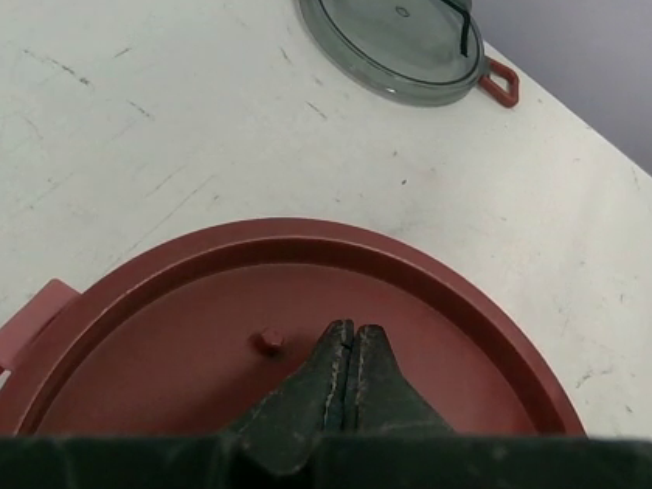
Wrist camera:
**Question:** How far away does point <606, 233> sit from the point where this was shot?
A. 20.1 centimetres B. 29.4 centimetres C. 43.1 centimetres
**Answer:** C

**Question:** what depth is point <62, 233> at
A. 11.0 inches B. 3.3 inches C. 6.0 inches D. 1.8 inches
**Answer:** A

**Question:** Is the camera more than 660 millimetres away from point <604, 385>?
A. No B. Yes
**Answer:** A

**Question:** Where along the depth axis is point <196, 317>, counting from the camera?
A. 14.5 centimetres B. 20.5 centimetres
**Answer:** A

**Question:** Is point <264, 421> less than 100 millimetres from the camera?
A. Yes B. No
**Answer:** A

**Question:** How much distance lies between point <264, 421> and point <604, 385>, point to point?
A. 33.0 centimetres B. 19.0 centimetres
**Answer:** A

